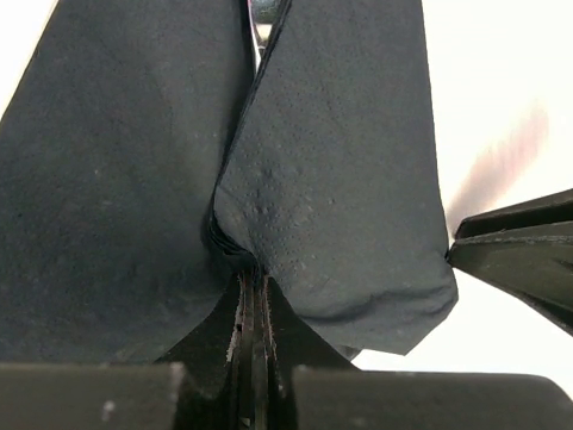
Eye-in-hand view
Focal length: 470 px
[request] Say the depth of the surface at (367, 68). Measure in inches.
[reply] 5.9 inches
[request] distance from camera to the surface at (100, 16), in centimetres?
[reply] 11.4 centimetres
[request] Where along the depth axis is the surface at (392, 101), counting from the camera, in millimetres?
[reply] 157 millimetres
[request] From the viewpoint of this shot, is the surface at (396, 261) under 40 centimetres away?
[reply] yep
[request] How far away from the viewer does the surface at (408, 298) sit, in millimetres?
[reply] 179 millimetres
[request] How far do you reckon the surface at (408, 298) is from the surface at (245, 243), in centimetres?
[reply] 7.1 centimetres
